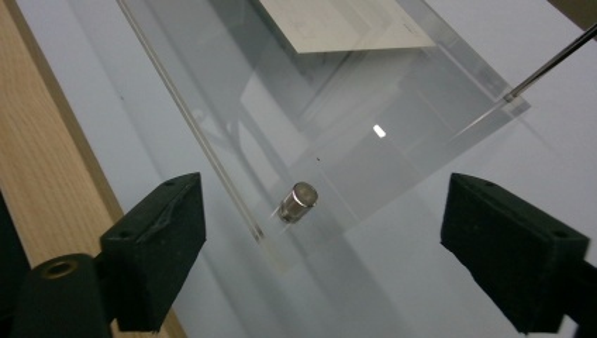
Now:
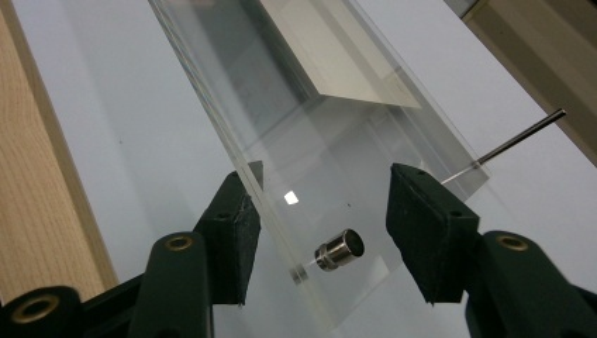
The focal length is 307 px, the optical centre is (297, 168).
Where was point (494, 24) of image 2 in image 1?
out of view
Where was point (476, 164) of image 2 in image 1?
[509, 97]
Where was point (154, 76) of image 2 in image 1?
[150, 33]
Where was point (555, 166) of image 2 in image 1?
out of view
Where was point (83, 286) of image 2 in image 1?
hidden
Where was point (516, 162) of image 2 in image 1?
[555, 94]
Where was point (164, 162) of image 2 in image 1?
[167, 115]
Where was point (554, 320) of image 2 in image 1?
on the gripper
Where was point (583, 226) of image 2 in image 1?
out of view
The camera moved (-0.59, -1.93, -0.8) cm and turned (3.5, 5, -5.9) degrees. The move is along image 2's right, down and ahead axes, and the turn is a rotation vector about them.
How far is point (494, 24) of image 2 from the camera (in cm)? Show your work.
Same point in image 1: out of view, so can't triangulate
Depth by eye ≈ 123.9 cm
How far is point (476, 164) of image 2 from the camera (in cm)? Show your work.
Same point in image 1: (509, 97)
Lens distortion: small
Corrected for the turn = (509, 97) rotated by (-3.5, -5, 5.9) degrees = (475, 139)
Disparity in y = 139 - 164 = -25 px
Pixels from centre = 139 - 168 = -29 px
Depth = (focal length · move down - pixels from centre · move ahead) / disparity = (307 · (-1.93) - (-29) · (-0.8)) / (-25) = (-592.51 - 23.2) / (-25) = -615.71 / (-25) = 24.6 cm
